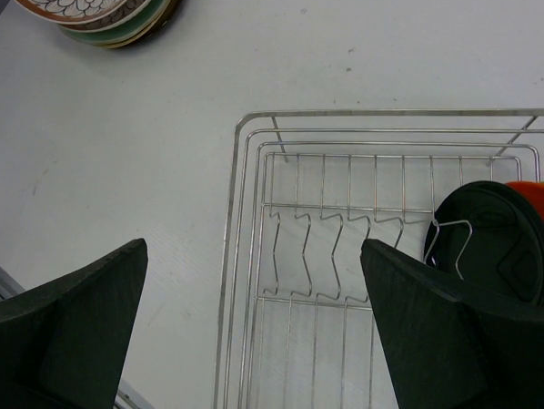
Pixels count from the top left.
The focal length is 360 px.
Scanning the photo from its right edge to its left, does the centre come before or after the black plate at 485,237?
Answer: after
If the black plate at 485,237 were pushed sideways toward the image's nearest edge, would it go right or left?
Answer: right
